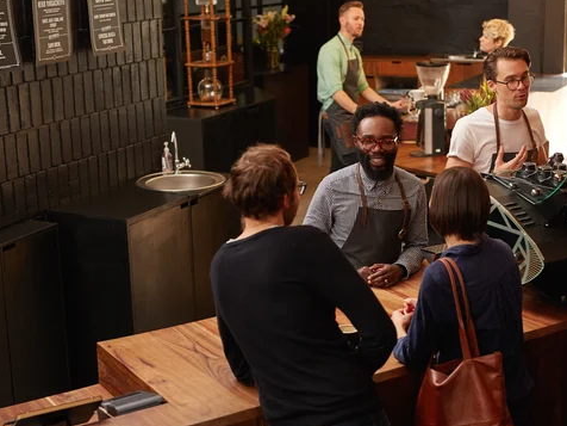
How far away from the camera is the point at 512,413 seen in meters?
2.79

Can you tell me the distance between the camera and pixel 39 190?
4905mm

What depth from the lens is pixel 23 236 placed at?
4.55 metres

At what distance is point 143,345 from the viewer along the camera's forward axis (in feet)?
10.5

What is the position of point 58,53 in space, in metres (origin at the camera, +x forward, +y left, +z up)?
(4.87, 1.06, 0.76)

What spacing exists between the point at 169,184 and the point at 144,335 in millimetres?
2417

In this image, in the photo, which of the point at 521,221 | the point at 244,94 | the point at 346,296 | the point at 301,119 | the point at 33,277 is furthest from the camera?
the point at 301,119

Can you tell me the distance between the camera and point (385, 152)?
3.54m

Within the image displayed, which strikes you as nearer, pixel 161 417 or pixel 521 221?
pixel 161 417

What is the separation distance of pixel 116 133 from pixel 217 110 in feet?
7.47

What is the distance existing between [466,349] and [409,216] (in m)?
1.09

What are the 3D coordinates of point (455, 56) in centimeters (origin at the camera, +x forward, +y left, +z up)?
(1140, -193, 175)

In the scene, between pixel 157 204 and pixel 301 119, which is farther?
pixel 301 119

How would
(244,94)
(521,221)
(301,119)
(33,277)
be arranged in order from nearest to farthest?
(521,221), (33,277), (244,94), (301,119)

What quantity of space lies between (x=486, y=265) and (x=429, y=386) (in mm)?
350

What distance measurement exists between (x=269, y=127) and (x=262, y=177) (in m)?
5.91

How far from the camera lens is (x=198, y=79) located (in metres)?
8.45

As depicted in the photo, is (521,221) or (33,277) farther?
(33,277)

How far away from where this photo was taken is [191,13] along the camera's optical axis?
847 centimetres

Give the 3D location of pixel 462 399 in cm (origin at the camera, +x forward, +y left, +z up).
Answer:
(263, -46, -48)

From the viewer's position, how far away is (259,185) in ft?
8.03

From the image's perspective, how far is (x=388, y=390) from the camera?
2.86 metres

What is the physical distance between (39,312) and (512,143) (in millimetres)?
2250
